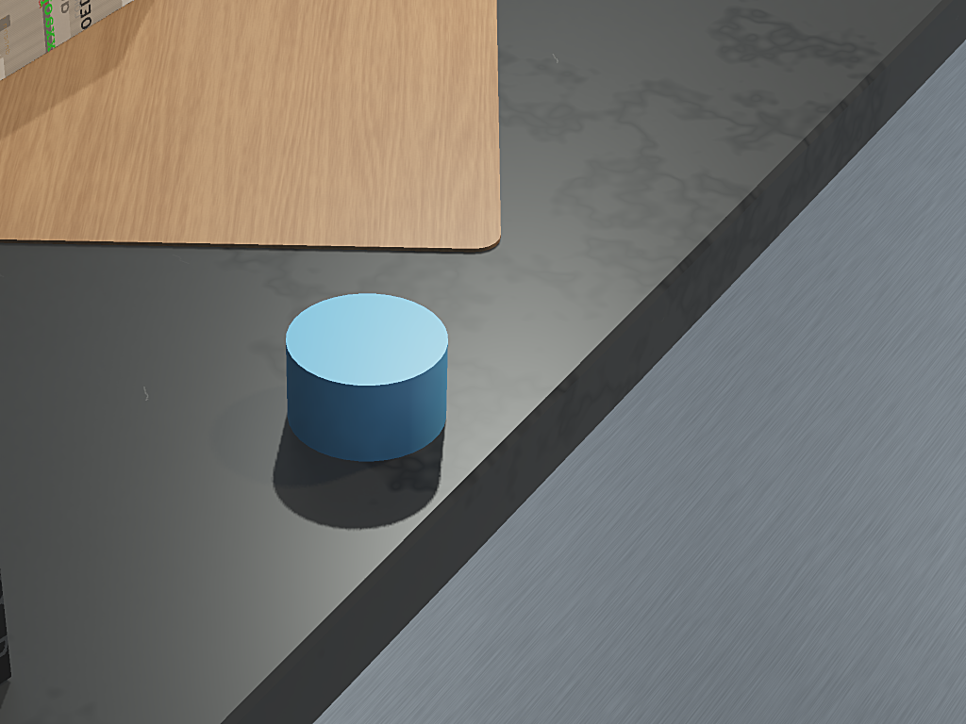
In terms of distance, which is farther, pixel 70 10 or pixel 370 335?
pixel 70 10

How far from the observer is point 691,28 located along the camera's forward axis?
2.919 ft

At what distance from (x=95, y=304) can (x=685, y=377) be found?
50.09 inches

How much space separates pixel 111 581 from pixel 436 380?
0.102 meters

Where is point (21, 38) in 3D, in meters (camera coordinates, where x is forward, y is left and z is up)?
(0.846, 0.150, 0.105)

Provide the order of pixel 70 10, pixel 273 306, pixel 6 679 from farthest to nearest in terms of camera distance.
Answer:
pixel 70 10
pixel 273 306
pixel 6 679

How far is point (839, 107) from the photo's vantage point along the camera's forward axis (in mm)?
849

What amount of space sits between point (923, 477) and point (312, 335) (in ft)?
4.133

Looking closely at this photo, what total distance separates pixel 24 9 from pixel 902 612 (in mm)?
1061

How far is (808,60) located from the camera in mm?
873

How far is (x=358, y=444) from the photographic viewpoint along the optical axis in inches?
26.87

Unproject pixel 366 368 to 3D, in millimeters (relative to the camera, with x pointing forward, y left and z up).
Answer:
(678, 30, -2)

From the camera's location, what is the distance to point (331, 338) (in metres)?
0.688

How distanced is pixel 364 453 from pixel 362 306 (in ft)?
0.140

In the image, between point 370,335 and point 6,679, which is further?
point 370,335

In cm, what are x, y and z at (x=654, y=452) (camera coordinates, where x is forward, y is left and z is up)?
(190.9, -12.6, -6.6)

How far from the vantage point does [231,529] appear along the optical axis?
66.1 cm

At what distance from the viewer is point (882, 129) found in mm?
2306

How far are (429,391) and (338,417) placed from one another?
0.025 m

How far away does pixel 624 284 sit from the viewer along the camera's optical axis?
75.8 cm

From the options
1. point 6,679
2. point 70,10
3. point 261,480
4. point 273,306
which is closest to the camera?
point 6,679

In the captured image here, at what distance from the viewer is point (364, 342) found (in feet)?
2.255
